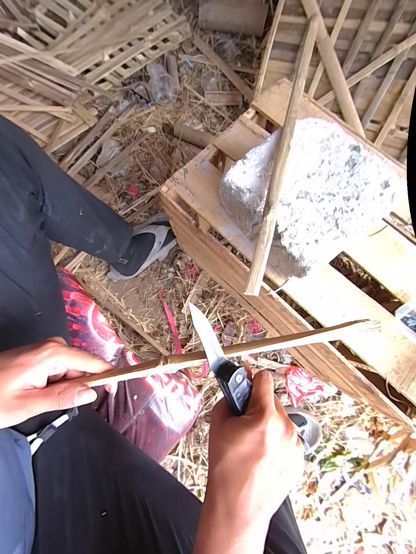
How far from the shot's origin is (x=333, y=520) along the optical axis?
597 millimetres

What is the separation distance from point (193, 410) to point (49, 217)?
45.3cm

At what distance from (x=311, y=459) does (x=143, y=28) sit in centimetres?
157.0

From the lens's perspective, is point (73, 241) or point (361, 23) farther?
point (361, 23)

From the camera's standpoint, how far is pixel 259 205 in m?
0.303

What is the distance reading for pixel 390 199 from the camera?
11.81 inches

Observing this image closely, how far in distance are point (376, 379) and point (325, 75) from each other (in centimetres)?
80.4

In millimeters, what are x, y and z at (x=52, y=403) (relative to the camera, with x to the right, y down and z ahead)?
(-142, 115, 202)

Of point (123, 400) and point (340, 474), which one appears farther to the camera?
point (340, 474)

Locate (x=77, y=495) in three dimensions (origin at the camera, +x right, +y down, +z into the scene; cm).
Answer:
(-15.8, 26.4, 26.7)

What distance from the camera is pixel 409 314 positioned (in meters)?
0.360

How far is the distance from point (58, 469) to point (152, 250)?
515 mm

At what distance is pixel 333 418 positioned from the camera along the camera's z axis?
25.37 inches

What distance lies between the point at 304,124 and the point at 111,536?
1.910ft

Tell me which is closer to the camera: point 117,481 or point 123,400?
point 117,481

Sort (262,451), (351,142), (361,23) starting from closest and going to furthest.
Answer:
(262,451), (351,142), (361,23)

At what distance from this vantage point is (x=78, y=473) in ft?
0.914

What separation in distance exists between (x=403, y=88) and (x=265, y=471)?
89.9 centimetres

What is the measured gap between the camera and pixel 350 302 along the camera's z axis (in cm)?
36.8

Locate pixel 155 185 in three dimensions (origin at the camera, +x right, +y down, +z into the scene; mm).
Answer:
(-184, -317, 770)

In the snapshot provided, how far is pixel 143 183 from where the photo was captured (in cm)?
77.2

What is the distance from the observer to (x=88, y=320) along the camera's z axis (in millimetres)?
427

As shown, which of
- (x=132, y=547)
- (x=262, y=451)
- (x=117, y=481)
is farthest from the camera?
(x=117, y=481)
